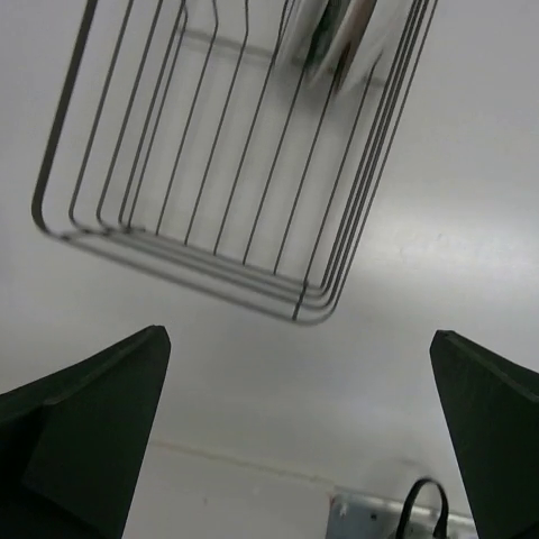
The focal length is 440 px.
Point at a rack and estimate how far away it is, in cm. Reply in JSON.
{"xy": [227, 174], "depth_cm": 43.7}
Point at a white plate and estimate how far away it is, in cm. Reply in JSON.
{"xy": [387, 19], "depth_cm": 27.6}
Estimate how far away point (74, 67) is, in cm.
34.8
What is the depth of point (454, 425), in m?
0.13
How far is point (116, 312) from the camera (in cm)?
45.3
